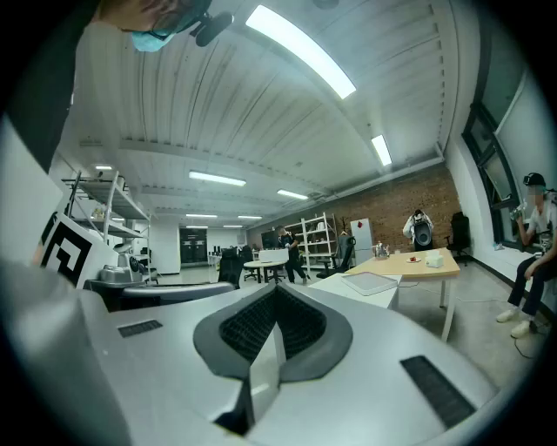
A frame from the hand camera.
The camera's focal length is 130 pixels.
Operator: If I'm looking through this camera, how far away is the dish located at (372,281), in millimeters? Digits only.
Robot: 752
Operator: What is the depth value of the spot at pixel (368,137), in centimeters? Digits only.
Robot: 200
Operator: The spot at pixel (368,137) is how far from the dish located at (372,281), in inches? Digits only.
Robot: 103
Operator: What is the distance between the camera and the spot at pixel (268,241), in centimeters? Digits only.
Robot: 528
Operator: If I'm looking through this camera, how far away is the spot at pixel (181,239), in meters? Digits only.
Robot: 5.93
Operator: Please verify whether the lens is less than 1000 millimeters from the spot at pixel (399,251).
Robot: no
